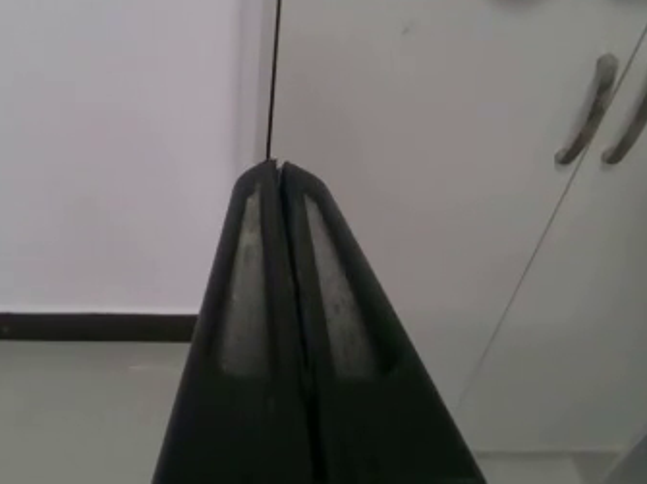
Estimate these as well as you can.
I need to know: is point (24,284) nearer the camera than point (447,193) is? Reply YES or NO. NO.
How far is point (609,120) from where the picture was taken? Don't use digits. Forty-six centimetres.
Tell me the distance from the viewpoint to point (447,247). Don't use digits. Fifty-three centimetres.
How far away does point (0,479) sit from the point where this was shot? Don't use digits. Seventy-nine centimetres.
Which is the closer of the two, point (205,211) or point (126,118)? Point (126,118).
